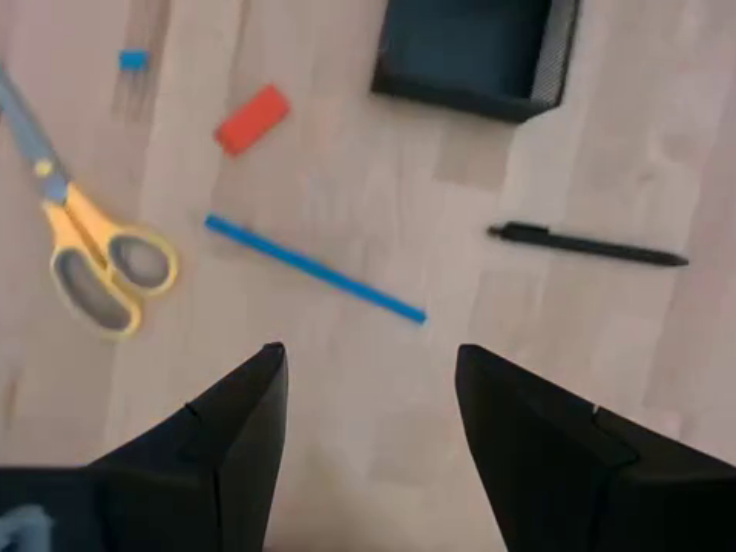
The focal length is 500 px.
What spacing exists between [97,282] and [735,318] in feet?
1.439

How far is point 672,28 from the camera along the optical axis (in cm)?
34.5

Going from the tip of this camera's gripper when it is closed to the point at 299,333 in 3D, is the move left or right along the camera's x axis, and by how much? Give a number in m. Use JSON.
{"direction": "left", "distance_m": 0.047}

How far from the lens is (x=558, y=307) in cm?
35.2

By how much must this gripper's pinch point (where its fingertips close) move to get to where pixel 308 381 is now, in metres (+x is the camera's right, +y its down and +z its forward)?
(-0.041, 0.052, 0.223)

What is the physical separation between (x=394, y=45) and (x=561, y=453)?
30.2cm

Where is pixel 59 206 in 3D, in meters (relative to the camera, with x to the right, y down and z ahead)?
(-0.195, -0.044, 0.295)

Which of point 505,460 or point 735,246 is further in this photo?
point 735,246

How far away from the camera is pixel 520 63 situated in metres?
0.332

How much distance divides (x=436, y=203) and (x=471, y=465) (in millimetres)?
184

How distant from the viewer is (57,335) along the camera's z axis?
1.000 feet

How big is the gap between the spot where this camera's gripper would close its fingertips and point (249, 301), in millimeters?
226

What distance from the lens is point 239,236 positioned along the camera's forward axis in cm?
31.6

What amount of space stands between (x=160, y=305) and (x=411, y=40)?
9.27 inches

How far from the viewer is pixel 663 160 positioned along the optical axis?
1.158 feet

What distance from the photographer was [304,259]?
323 mm

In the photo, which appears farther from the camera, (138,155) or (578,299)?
(578,299)

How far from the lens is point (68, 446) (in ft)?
1.026

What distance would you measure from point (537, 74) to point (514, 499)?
301 mm

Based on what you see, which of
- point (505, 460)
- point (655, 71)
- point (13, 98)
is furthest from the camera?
point (655, 71)

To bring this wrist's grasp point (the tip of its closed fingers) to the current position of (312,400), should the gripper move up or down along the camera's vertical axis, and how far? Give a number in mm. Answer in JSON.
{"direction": "down", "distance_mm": 66}

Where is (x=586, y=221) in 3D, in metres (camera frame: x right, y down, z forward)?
(0.146, -0.037, 0.350)

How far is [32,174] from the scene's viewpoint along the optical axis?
0.293 meters

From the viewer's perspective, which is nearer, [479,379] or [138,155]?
[479,379]

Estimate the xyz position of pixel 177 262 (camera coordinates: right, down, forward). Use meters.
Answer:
(-0.124, -0.008, 0.311)

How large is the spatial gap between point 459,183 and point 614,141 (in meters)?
0.109

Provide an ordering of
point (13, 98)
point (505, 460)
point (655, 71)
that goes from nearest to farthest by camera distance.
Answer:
point (505, 460) < point (13, 98) < point (655, 71)
